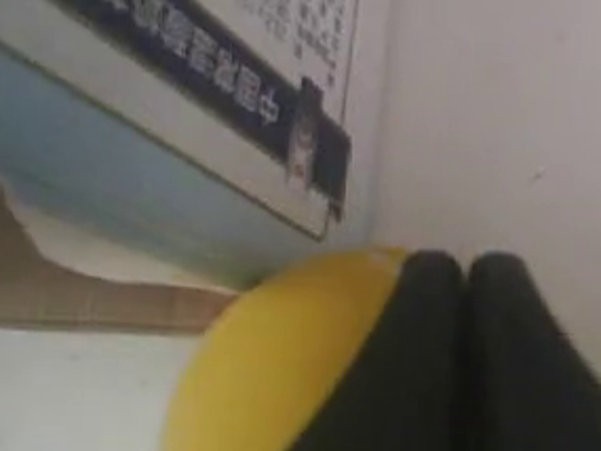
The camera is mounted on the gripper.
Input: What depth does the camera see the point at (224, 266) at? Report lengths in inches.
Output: I'd estimate 5.9 inches.
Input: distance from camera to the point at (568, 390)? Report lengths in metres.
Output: Roughly 0.087 metres.
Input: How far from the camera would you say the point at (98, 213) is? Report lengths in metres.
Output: The camera is 0.124 metres from the point at (98, 213).
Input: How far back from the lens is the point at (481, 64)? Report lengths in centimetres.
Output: Approximately 21.2 centimetres.
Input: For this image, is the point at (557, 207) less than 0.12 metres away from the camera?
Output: no
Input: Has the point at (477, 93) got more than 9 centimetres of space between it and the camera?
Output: yes
